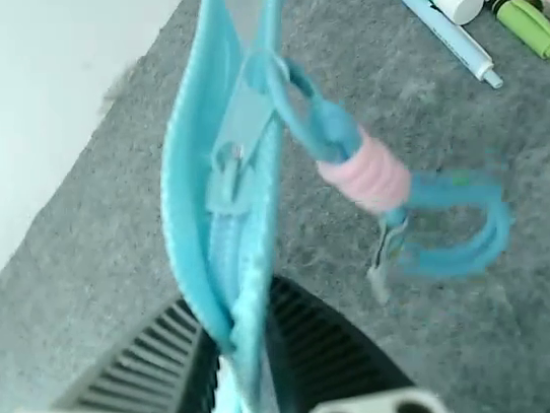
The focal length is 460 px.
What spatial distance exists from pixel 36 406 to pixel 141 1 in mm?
372

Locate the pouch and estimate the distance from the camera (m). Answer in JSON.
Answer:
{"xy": [215, 152], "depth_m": 0.103}

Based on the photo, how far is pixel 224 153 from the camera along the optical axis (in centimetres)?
10.2

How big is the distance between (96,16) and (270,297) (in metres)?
0.403

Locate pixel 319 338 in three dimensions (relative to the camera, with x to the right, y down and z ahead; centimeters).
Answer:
(0.9, 2.8, 9.9)

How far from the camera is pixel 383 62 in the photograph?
0.284 metres

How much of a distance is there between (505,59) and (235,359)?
0.730 feet

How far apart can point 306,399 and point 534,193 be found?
0.183 meters

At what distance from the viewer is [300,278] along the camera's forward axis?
27.0 centimetres

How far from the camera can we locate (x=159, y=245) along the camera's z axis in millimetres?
353

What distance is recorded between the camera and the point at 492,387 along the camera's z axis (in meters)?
0.204

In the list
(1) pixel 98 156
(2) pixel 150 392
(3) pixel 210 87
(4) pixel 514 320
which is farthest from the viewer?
(1) pixel 98 156

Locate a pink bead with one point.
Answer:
(367, 174)

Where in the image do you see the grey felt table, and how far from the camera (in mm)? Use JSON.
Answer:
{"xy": [518, 294], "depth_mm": 209}

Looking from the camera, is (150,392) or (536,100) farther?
(536,100)

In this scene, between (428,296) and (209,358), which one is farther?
(428,296)

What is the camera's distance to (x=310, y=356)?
0.093 m

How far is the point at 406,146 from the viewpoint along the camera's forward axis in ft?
0.852

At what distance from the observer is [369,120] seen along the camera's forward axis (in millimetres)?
277

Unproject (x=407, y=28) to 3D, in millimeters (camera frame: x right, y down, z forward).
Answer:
(81, -109, 282)
